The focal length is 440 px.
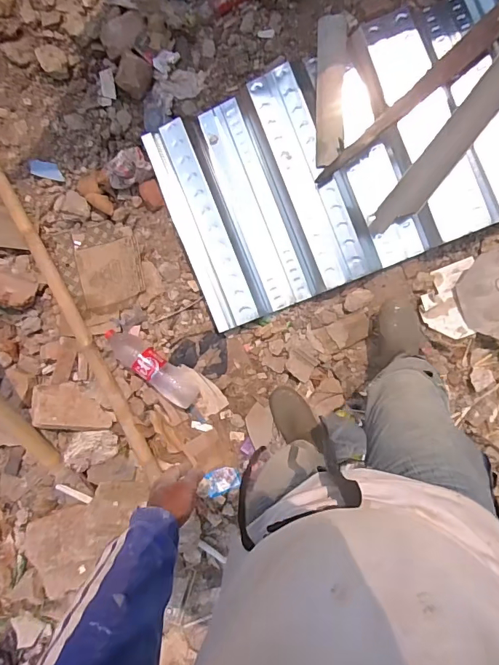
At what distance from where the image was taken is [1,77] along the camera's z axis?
1.323 metres

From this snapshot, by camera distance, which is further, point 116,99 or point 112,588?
point 116,99

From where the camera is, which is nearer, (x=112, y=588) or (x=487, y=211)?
(x=112, y=588)

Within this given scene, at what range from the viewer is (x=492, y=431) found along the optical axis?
4.048ft

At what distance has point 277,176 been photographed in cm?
124.5

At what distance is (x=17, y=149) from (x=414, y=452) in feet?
4.574

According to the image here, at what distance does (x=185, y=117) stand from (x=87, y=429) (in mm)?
968

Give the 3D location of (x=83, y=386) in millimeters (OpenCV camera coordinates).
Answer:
(-508, 166, 1347)

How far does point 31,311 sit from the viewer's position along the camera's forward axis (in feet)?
4.380

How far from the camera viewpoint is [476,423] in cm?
124.6

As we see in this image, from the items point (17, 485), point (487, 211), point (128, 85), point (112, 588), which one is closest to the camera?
point (112, 588)

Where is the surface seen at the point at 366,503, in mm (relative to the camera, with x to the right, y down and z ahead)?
(117, 170, 437)

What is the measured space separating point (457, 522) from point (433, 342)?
2.949ft

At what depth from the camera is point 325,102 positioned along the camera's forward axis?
1.186m

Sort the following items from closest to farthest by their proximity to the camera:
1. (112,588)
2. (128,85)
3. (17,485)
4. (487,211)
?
(112,588), (487,211), (128,85), (17,485)

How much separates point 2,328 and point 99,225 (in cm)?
44.0

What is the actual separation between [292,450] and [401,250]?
686 mm

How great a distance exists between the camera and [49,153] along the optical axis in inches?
52.87

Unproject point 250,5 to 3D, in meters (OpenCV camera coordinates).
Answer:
(0.003, -0.926, 1.247)

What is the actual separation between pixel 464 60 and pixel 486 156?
24.6 centimetres

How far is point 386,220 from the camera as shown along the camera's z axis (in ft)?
3.967

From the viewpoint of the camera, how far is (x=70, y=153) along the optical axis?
1.346 meters

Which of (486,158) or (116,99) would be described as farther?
(116,99)
